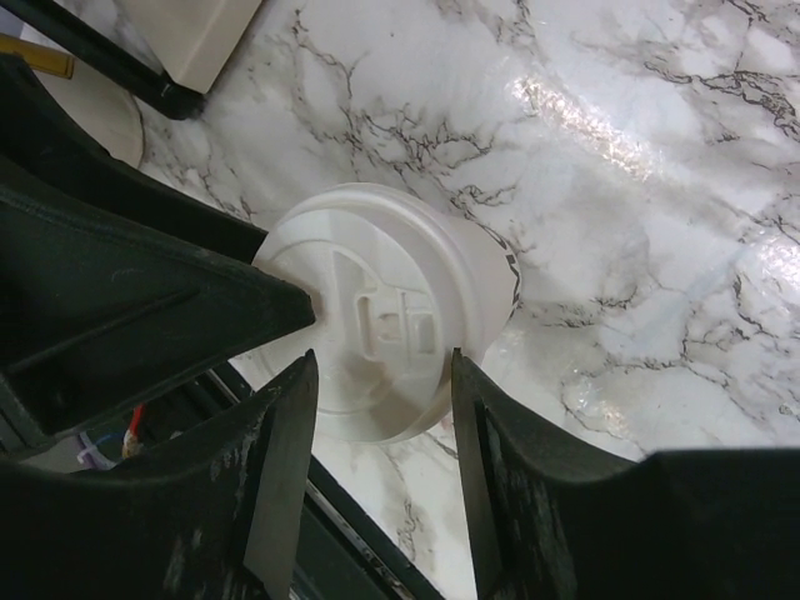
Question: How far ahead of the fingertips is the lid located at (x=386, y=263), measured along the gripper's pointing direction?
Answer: 0.8 in.

